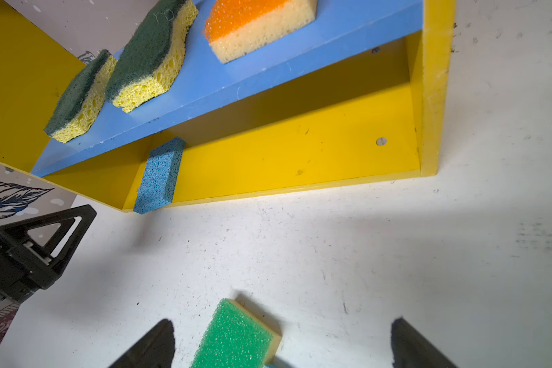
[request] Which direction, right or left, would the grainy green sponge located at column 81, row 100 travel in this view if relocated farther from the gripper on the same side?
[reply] left
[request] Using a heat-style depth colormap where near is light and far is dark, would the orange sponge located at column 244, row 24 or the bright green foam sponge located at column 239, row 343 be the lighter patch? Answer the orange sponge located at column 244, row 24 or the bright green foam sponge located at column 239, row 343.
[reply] the orange sponge
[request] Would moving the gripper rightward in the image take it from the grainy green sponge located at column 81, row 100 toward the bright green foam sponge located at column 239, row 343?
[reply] yes
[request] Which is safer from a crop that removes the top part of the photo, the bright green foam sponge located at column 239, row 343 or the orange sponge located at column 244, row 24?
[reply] the bright green foam sponge
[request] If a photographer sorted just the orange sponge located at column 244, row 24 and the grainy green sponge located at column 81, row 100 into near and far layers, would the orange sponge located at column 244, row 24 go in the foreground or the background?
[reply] the foreground
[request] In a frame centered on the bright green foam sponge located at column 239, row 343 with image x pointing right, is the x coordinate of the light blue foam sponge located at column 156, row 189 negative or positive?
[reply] negative
